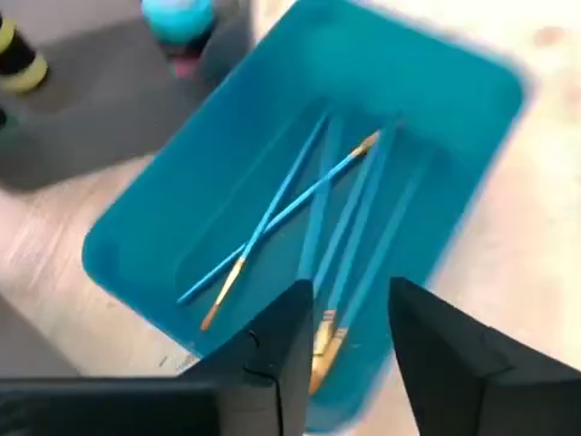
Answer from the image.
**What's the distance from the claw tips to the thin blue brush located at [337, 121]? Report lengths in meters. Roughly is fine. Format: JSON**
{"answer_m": 0.16}

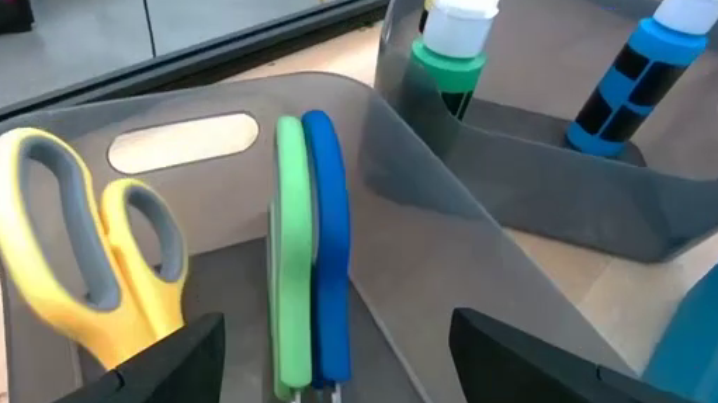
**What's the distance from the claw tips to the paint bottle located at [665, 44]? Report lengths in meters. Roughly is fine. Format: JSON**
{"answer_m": 0.25}

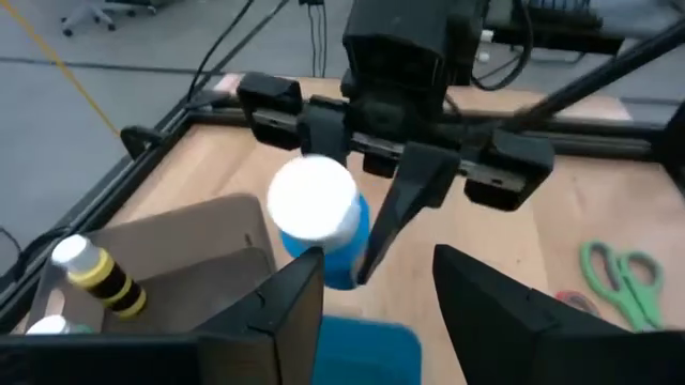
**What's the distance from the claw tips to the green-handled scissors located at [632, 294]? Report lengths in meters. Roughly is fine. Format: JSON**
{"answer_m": 0.37}

